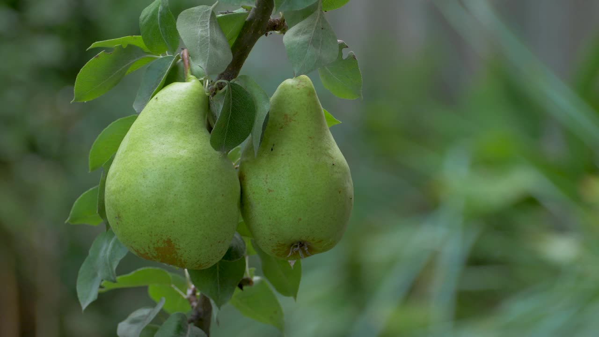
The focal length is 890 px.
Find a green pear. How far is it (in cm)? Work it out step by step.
Location: (173, 183)
Edge pixels: (169, 84), (177, 266)
Size in the image = √((177 - 169)² + (266 - 84)²) = 182 px
True size ≈ 9.3 cm
Distance = focal length · true size / size in the image = 890 · 9.3 / 182 = 45.5 cm
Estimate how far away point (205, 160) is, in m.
0.459
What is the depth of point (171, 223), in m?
0.447
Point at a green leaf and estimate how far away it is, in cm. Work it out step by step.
Location: (108, 71)
Edge pixels: (74, 92), (142, 49)
Size in the image = √((142 - 74)² + (92 - 49)²) = 80 px
True size ≈ 4.6 cm
Distance = focal length · true size / size in the image = 890 · 4.6 / 80 = 51.2 cm
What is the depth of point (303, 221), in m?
0.471
